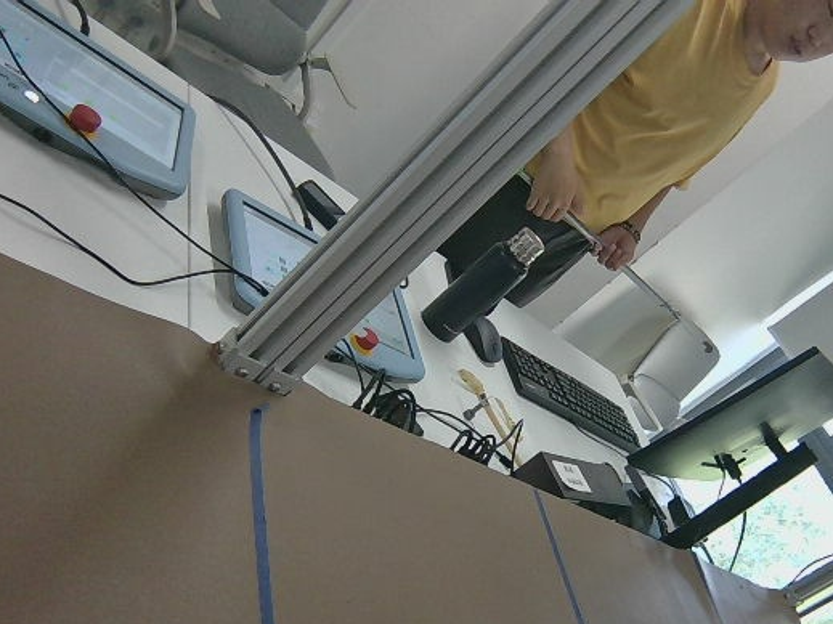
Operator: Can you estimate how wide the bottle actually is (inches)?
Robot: 3 in or so.
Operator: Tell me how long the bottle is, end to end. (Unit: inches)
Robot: 9 in end to end.
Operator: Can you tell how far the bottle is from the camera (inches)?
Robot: It's about 47 in away.
